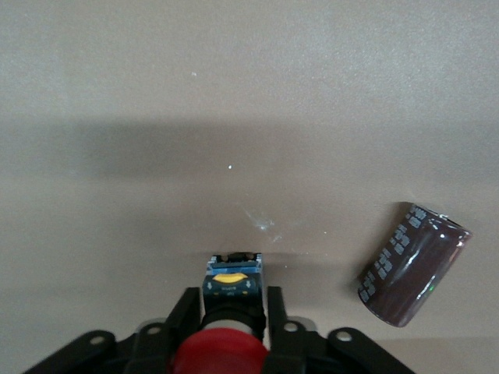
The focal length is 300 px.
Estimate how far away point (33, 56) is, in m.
0.153
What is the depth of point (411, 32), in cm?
14.6
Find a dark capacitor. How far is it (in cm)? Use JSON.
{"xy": [412, 265], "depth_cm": 15.4}
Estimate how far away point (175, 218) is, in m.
0.175
